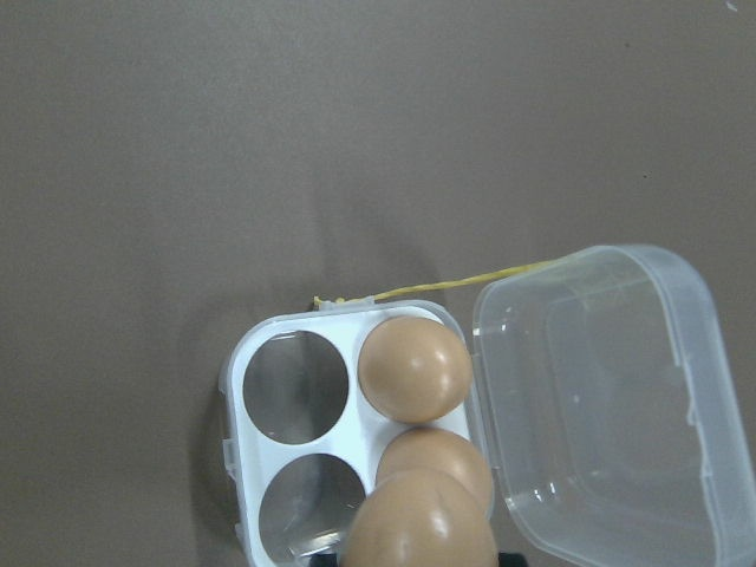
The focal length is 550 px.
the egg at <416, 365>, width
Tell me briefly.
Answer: Just about 1.7 inches.
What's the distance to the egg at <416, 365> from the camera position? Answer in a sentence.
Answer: I'd say 8.0 inches.
